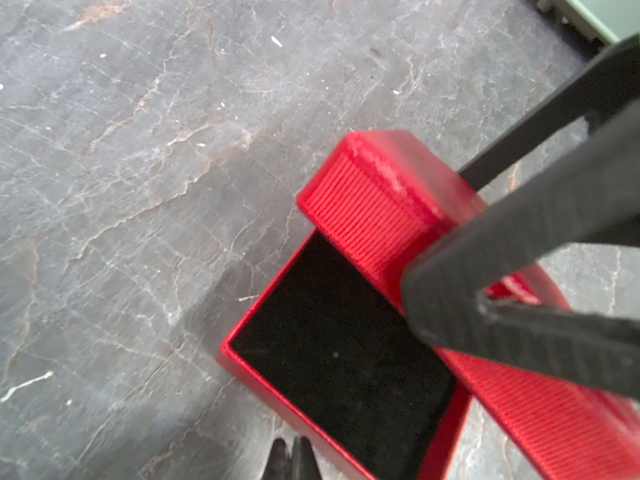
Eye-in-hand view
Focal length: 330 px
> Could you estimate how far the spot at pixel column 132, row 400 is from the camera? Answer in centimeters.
10.8 cm
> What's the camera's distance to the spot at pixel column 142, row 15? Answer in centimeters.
18.0 cm
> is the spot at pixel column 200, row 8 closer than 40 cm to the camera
yep
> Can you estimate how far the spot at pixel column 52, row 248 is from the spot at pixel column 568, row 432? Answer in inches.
6.5 in
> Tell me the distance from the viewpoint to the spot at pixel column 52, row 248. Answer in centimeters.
11.8 cm
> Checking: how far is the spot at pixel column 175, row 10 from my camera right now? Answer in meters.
0.190 m
